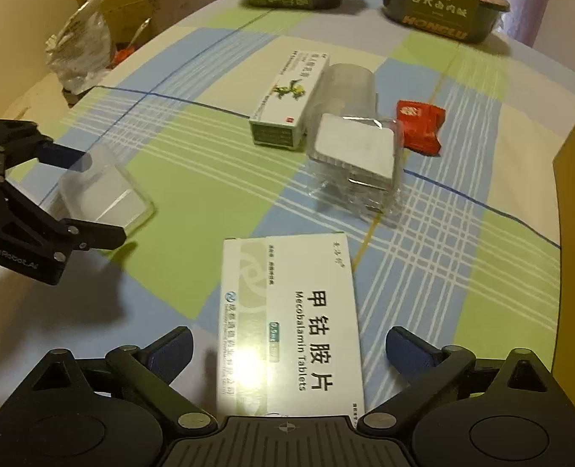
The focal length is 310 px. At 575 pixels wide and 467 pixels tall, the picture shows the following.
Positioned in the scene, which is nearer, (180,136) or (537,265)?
(537,265)

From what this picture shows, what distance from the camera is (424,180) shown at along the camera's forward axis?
0.227 meters

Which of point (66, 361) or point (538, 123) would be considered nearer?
point (66, 361)

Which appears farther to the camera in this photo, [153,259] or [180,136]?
[180,136]

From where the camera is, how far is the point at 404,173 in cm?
23.1

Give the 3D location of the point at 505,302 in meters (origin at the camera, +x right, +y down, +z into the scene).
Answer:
(0.148, 0.044, 0.174)

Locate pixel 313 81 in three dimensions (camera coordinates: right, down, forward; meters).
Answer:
(0.023, -0.135, 0.257)

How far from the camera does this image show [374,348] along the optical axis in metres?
0.168

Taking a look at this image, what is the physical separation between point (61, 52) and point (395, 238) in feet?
3.723

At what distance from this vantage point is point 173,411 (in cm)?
5.8

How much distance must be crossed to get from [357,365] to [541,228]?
19.4 cm

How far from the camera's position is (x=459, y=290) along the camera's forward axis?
18.2 cm

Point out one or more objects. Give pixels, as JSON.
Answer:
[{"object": "tablet box", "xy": [287, 324]}]

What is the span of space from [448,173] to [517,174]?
0.077m

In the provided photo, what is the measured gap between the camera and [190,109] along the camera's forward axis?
28.9 centimetres

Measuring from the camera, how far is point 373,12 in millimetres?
400

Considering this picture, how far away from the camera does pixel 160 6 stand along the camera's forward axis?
2.647ft

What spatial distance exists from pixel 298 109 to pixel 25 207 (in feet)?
0.667
